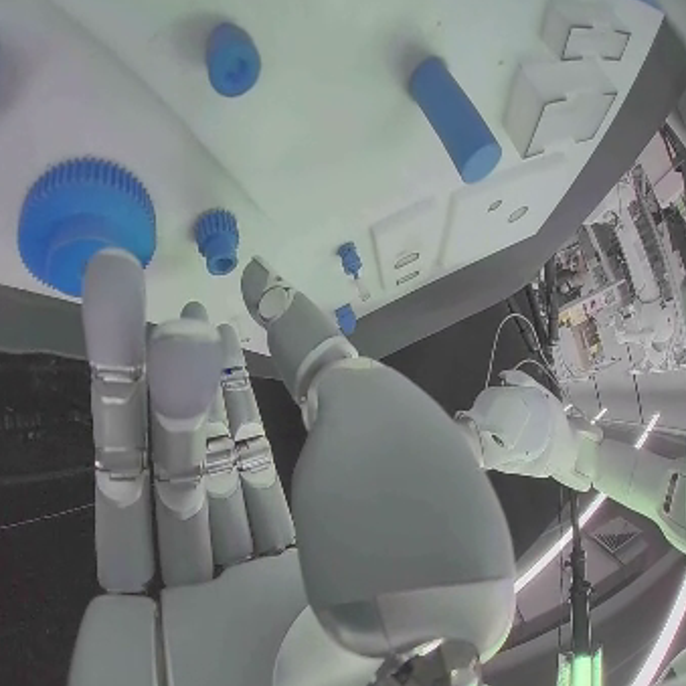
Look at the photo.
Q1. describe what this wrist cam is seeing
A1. A grey-white robot hand reaches toward a pale work surface with blue gears, cylinders and small blue parts on it, with another robot arm and a cluttered lab-like space in the background.

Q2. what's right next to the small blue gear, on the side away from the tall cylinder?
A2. the large blue gear

Q3. When you look at this photo, can you tell me which of the two, the big gear at column 86, row 219 or the small gear at column 215, row 233, is positioned farther away from the camera that took it?
A3. the small gear

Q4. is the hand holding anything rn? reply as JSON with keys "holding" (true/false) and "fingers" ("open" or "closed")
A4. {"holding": false, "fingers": "open"}

